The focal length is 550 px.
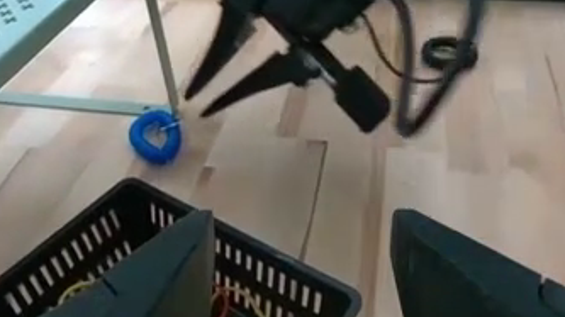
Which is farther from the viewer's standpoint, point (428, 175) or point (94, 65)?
point (94, 65)

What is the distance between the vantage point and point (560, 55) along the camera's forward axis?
1.706 feet

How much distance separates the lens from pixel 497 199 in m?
0.376

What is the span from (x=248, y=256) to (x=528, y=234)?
0.184 m

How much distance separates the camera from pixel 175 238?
0.089 m

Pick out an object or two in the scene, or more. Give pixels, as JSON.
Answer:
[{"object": "small blue ring roll", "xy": [153, 138]}]

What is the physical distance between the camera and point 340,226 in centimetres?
36.1

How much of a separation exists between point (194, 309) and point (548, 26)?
577 mm

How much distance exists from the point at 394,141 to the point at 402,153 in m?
0.016

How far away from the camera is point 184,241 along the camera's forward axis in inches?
3.46

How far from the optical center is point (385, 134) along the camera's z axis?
43.3cm

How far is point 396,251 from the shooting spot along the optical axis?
10.7cm

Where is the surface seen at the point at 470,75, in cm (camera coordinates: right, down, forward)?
(16.8, -7.5, 49.5)

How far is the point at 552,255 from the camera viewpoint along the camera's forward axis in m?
0.339

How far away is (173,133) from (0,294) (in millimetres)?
191

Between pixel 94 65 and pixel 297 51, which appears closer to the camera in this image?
pixel 297 51

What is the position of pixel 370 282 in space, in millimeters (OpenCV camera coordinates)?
(51, 72, 327)

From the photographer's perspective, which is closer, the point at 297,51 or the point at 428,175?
the point at 297,51
